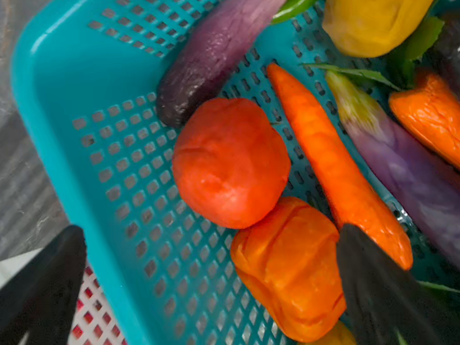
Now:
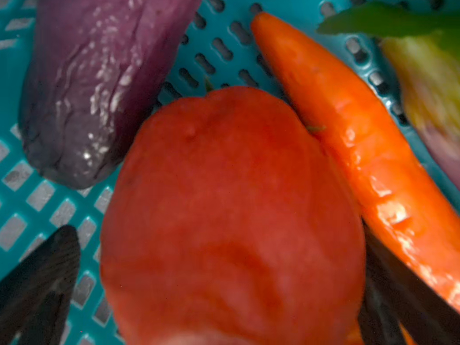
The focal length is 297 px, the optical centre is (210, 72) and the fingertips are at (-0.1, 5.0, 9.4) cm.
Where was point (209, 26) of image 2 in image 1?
[250, 65]
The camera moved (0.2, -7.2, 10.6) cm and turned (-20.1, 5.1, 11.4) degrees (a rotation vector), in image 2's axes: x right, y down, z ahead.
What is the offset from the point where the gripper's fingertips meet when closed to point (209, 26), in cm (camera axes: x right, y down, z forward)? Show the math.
In image 1: (250, 65)
Lens distortion: small
With the camera's turn undone = (250, 65) rotated by (20.1, -5.1, -11.4) degrees = (212, -49)
Shift in y = -49 - 26 = -75 px
Pixels from centre = -49 - 72 = -121 px
Depth = (focal length · move down - pixels from centre · move ahead) / shift = (297 · (-7.2) - (-121) · 10.6) / (-75) = (-2138.4 - (-1282.6)) / (-75) = -855.8 / (-75) = 11.4 cm
Right of the camera = (x - centre x) · depth / focal length = (209 - 210) · 11.4 / 297 = 0.0 cm
Down from the camera = (y - centre y) · depth / focal length = (26 - 72) · 11.4 / 297 = -1.8 cm
Offset = (right, down, depth) - fingertips = (0.0, -1.8, 11.4) - (-0.1, 5.0, 9.4) = (0.1, -6.8, 2.0) cm
Between the fingers? no
